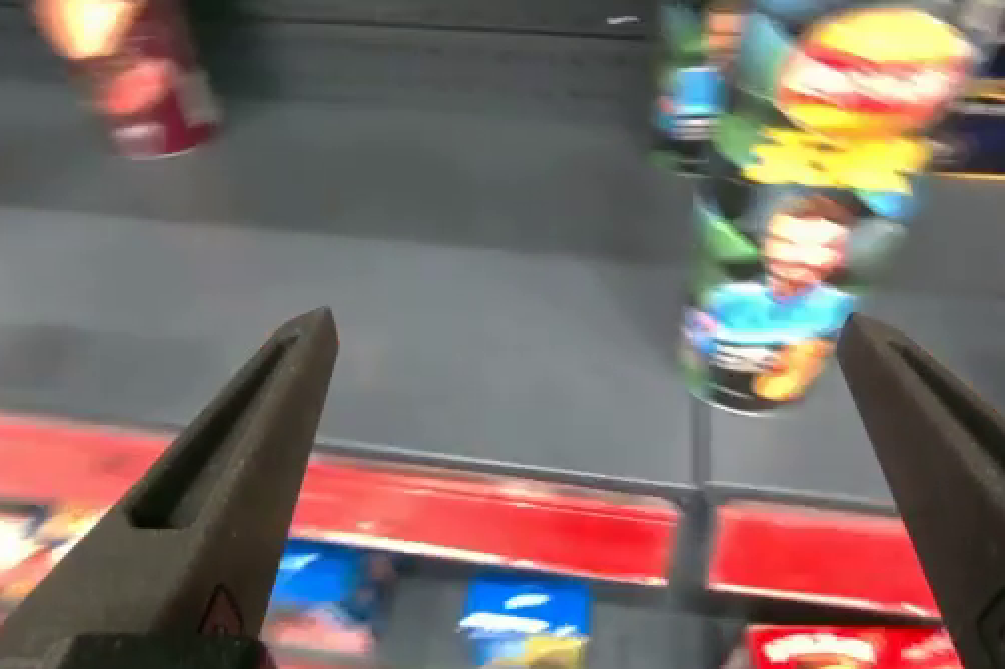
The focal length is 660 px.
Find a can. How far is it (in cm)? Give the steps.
Position in the image: (119, 31)
Endpoints: (85, 81), (191, 43)
Span in pixels = √((191 − 85)² + (81 − 43)²) = 113 px
Real span ≈ 6.6 cm
Distance from the camera = focal length × real span / span in pixels = 660 × 6.6 / 113 = 38.5 cm
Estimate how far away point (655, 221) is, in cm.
39.1
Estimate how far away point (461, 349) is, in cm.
32.8
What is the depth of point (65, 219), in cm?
39.1
